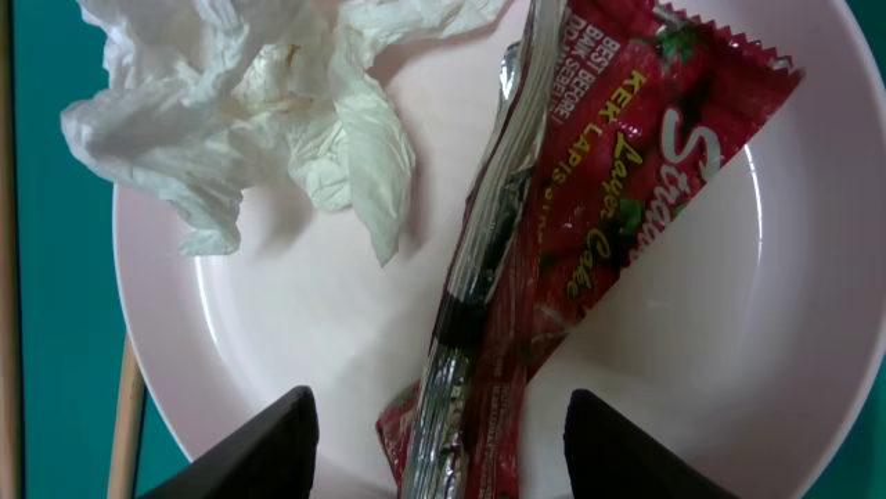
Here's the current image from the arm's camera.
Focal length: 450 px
Input: Along the gripper frame's vertical axis, how far is the round white plate at x=727, y=345 from where the gripper points, in cm?
Output: 1.0 centimetres up
Input: Need the left-right offset of the round white plate at x=727, y=345 wrt the fingertips. In cm, please.
Output: 6.4 centimetres right
Input: What is the projected distance from the fingertips to the round white plate at x=727, y=345 along the approach direction, in cm?
Output: 1.0 centimetres
